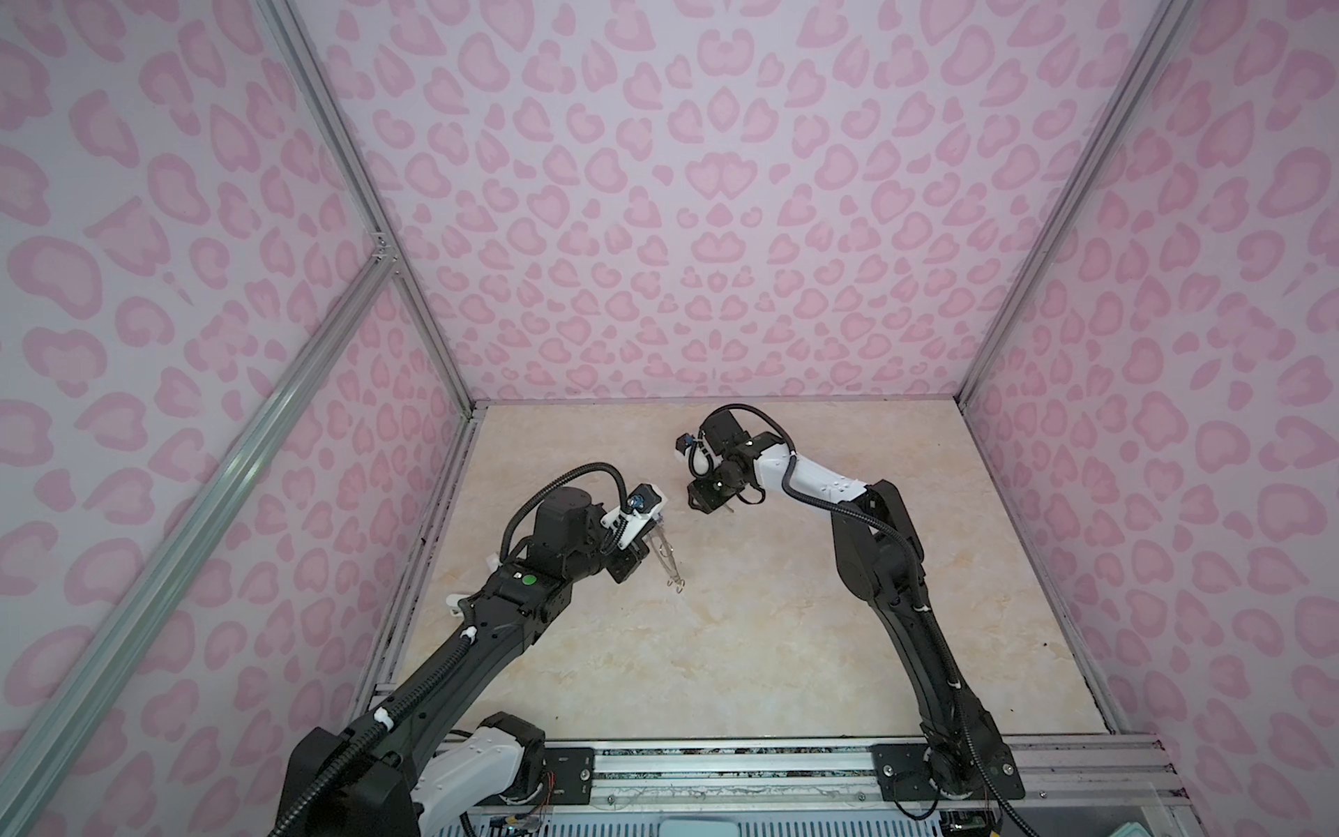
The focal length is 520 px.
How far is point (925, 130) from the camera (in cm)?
83.4
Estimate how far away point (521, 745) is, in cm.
64.1
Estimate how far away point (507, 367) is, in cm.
119.6
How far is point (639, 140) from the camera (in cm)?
84.9
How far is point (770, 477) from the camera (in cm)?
77.0
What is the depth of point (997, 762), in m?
0.75
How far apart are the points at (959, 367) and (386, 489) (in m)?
1.24
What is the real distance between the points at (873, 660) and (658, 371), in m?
0.73
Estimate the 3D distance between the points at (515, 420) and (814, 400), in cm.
71.0
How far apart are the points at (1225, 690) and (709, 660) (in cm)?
69.9
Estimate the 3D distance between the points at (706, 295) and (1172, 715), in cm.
100.8
